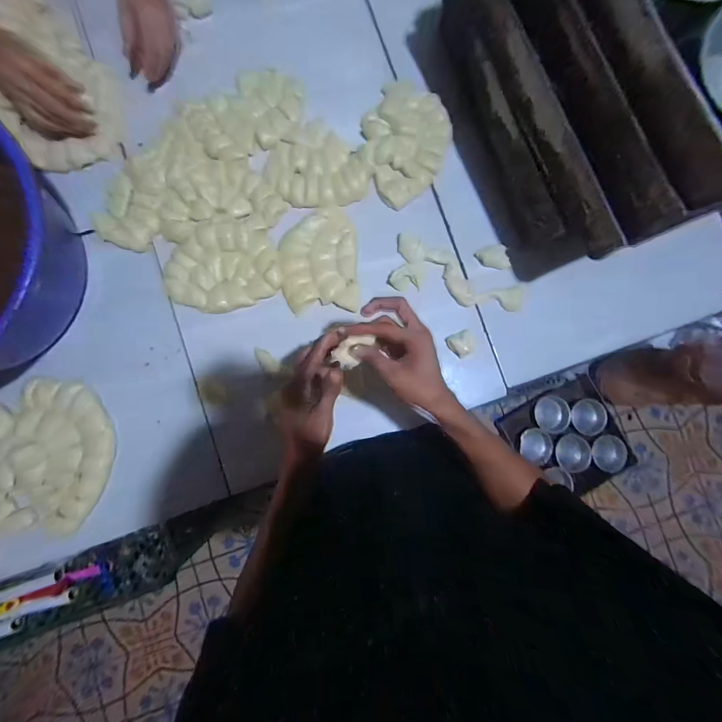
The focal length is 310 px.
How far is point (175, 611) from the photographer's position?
1348 millimetres

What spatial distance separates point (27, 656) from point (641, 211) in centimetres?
234.9

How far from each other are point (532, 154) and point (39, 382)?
0.82m

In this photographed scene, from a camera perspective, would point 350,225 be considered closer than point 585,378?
Yes

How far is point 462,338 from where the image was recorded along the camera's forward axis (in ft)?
1.75

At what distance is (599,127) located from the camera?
359mm

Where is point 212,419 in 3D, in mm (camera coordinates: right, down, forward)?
(-243, 96, 514)

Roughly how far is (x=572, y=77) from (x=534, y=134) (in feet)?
0.23

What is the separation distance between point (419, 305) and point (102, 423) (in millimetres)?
556

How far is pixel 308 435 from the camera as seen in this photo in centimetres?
33.8

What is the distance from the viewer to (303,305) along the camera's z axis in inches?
21.16

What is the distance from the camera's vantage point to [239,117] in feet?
1.79

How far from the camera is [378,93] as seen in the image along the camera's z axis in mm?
606

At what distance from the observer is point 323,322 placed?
1.776 ft

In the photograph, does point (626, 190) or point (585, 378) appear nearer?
point (626, 190)

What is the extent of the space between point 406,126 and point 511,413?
1.25m

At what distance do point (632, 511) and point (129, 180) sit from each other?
2.11 m

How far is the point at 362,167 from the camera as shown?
0.54 m

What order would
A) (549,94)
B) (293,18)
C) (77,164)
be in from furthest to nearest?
(293,18) → (77,164) → (549,94)

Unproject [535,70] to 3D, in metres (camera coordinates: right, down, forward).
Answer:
(0.225, -0.373, 0.404)

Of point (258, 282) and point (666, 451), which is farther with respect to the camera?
point (666, 451)

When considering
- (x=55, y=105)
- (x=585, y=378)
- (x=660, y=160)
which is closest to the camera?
(x=660, y=160)

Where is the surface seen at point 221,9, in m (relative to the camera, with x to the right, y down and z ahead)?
(-0.252, -0.635, 0.567)
